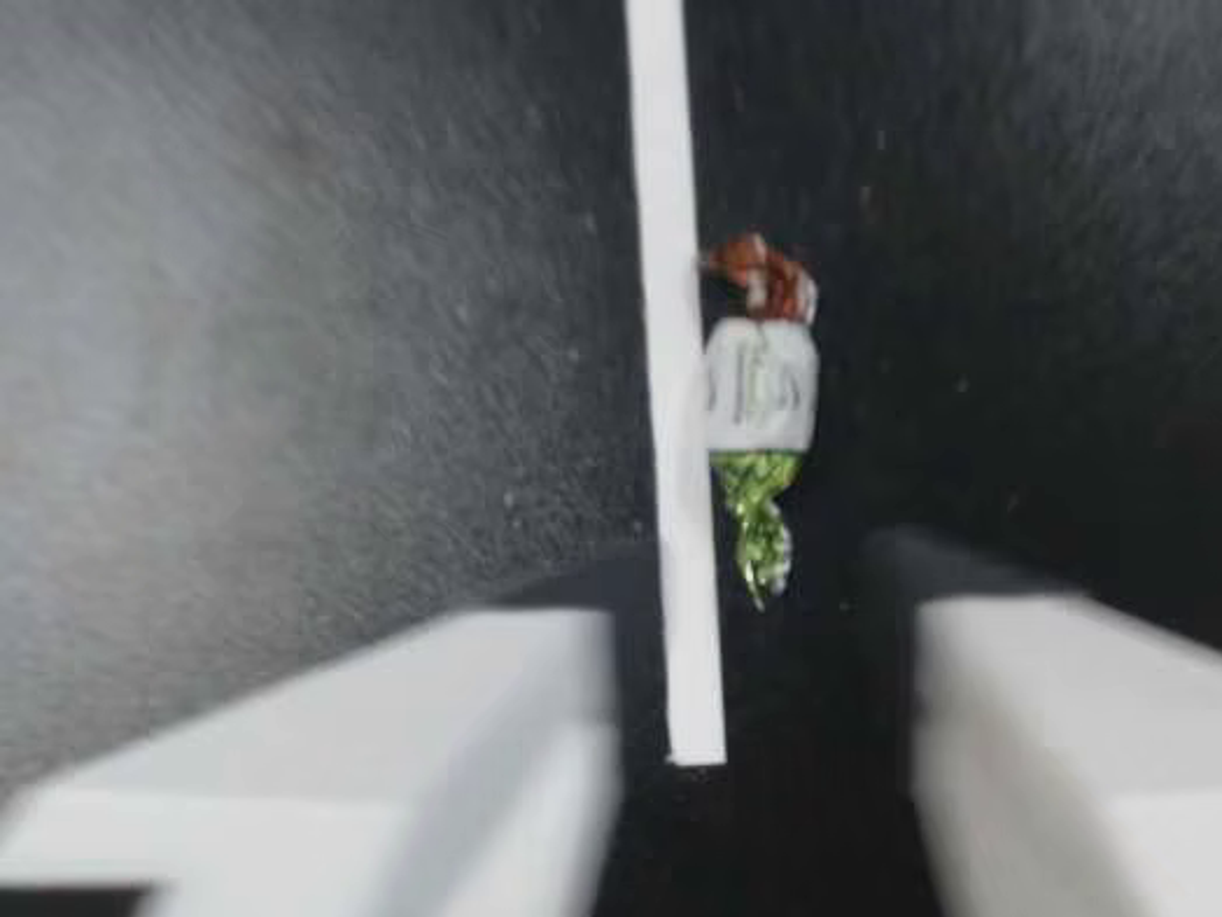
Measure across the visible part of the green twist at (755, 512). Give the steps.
Actual size: about 2.5 cm
Edges: (755, 453), (755, 605)
Apparent size = 605 - 453 = 152 px
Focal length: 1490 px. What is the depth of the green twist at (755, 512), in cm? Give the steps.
Distance from the camera = focal length * actual size / apparent size = 1490 * 2.5 / 152 = 24.5 cm
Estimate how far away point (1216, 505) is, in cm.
24.6
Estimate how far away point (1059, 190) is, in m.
0.248
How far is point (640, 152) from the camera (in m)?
0.249
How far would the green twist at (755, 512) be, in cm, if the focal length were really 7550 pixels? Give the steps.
Distance from the camera = focal length * actual size / apparent size = 7550 * 2.5 / 152 = 124.2 cm
